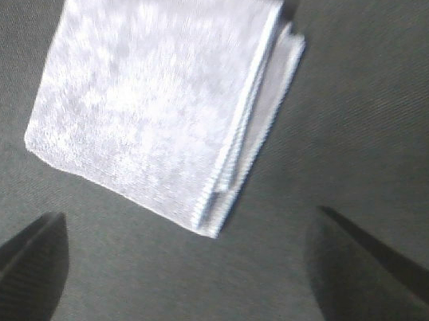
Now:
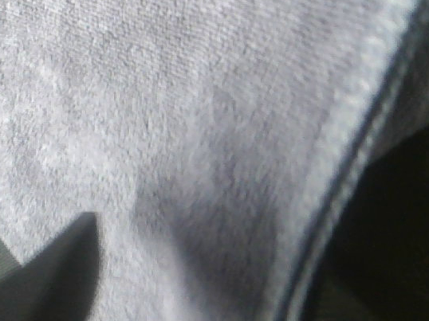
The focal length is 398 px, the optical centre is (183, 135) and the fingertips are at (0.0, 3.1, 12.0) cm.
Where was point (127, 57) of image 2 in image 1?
[158, 45]
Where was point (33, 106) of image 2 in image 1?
[84, 71]
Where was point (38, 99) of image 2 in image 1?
[90, 66]
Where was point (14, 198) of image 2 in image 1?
[59, 125]
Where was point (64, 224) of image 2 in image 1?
[99, 134]
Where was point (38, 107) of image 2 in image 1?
[89, 71]
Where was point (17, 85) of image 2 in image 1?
[77, 59]
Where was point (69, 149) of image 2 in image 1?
[108, 92]
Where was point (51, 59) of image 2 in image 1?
[108, 45]
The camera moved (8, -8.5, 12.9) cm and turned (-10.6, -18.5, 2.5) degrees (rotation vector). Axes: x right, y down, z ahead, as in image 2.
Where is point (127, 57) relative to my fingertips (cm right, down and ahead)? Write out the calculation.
In image 1: (158, 45)
Lens distortion: small
With the camera's turn undone = (158, 45) rotated by (10.6, 18.5, -2.5) degrees = (286, -43)
Parallax in x = 286 - 127 = 159 px
Pixels from centre = 286 - 183 = 103 px
Depth = (focal length · move right - pixels from centre · move ahead) / parallax = (398 · 8 - 103 · 12.9) / 159 = (3184 - 1328.7) / 159 = 1855.3 / 159 = 11.7 cm
Right of the camera = (x - centre x) · depth / focal length = (127 - 183) · 11.7 / 398 = -1.6 cm
Down from the camera = (y - centre y) · depth / focal length = (57 - 135) · 11.7 / 398 = -2.3 cm
From the fingertips = (right, down, depth) - fingertips = (-1.6, -2.3, 11.7) - (0.0, 3.1, 12.0) = (-1.6, -5.4, -0.3) cm
If I closed now, would that point be between the fingertips? no
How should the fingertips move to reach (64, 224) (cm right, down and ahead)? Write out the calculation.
In image 1: (99, 134)
Lens distortion: small
With the camera's turn undone = (99, 134) rotated by (10.6, 18.5, -2.5) degrees = (227, 60)
Parallax in y = 60 - 224 = -164 px
Pixels from centre = 60 - 135 = -75 px
Depth = (focal length · move down - pixels from centre · move ahead) / parallax = (398 · (-8.5) - (-75) · 12.9) / (-164) = (-3383 - (-967.5)) / (-164) = -2415.5 / (-164) = 14.7 cm
Right of the camera = (x - centre x) · depth / focal length = (64 - 183) · 14.7 / 398 = -4.4 cm
Down from the camera = (y - centre y) · depth / focal length = (224 - 135) · 14.7 / 398 = 3.3 cm
From the fingertips = (right, down, depth) - fingertips = (-4.4, 3.3, 14.7) - (0.0, 3.1, 12.0) = (-4.4, 0.2, 2.7) cm
If I closed now, would that point be between the fingertips? no
